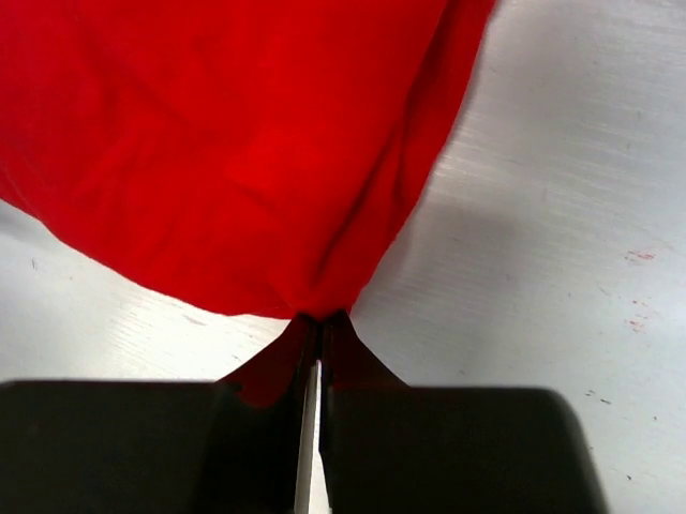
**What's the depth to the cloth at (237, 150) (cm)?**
12.7 centimeters

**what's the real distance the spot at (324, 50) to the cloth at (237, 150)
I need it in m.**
0.040 meters

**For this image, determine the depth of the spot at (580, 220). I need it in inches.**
4.2 inches

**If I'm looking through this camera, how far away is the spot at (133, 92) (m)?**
0.131 meters

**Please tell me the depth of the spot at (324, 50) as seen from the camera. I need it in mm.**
104 millimeters

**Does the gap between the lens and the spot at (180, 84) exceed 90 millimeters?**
yes

